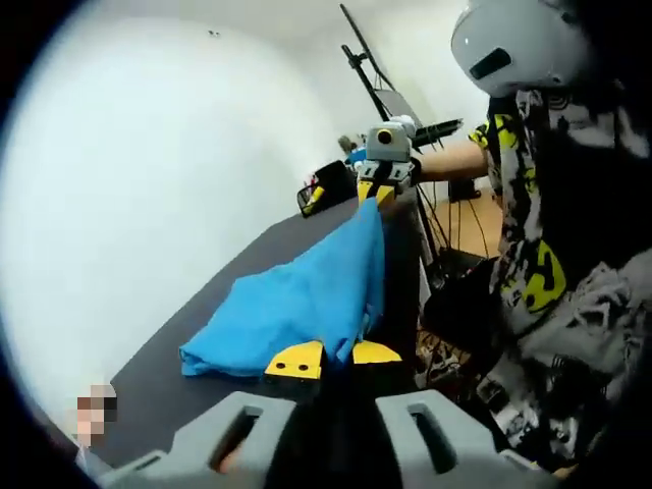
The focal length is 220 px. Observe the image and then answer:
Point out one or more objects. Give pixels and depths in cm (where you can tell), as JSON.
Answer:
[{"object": "dark table", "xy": [204, 306], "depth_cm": 45.9}, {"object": "blue cloth", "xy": [295, 306]}]

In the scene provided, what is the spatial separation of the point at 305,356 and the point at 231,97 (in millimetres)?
1336

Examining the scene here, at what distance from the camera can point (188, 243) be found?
63.7 cm

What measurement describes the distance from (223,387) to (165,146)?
2.763 ft

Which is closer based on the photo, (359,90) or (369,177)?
(369,177)

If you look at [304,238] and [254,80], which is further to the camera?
[254,80]

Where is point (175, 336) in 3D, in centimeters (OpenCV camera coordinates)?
(-35.5, 21.1, 36.7)

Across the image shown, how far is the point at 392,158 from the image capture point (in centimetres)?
32.9

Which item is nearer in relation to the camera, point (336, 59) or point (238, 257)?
point (238, 257)

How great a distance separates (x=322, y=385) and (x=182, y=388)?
278mm

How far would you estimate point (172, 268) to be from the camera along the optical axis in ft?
1.853

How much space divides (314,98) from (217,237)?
1.978m

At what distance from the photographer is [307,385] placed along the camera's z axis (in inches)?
2.66

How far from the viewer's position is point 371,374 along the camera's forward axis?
0.235 ft

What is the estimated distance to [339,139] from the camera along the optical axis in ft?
7.342

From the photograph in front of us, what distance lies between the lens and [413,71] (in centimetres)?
167.6

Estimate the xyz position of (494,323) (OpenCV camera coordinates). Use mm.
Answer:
(267, 128, 257)

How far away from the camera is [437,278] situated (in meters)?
1.167
